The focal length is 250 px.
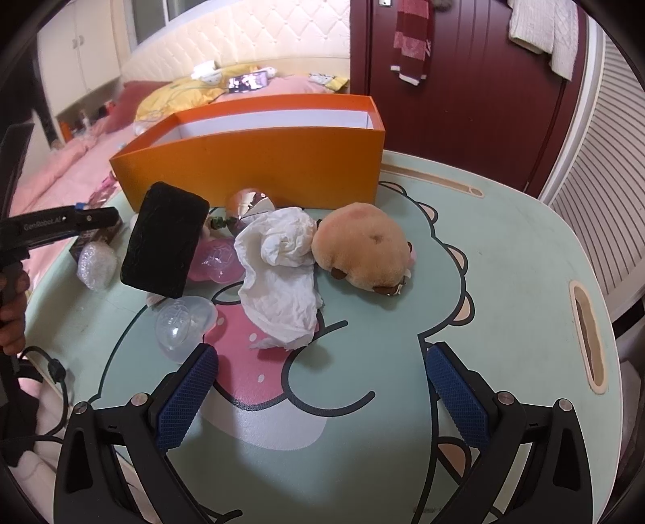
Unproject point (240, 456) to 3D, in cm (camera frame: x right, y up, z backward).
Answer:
(-3.6, -8.1, -8.3)

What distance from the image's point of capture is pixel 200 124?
0.241 meters

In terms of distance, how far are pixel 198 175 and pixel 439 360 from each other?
0.653 feet

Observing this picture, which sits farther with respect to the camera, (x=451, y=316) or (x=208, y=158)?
(x=208, y=158)

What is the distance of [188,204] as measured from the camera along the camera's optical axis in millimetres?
113

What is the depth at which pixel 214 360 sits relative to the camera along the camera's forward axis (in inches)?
4.16

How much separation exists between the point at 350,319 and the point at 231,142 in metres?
0.136

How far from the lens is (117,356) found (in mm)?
109

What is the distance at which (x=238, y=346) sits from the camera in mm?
119

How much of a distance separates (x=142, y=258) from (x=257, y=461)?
11.2 centimetres

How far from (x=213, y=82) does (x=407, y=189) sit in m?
0.886

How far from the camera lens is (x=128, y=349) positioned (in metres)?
0.112

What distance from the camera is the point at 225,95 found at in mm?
687

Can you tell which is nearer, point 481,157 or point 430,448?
point 430,448

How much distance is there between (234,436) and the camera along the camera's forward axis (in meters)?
0.090

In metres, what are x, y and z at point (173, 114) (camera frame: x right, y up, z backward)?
(-0.184, 0.195, -0.219)

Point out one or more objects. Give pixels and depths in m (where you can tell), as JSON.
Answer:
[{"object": "orange box", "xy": [258, 169], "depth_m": 0.160}, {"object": "crumpled white tissue", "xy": [278, 278], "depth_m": 0.124}, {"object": "black case", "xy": [165, 242], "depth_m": 0.109}, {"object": "dark red door", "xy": [464, 101], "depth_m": 0.569}, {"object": "tan plush toy", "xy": [363, 250], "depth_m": 0.116}, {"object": "bubble-wrap ball", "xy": [97, 262]}]

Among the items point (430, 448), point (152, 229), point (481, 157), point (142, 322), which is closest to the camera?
point (430, 448)
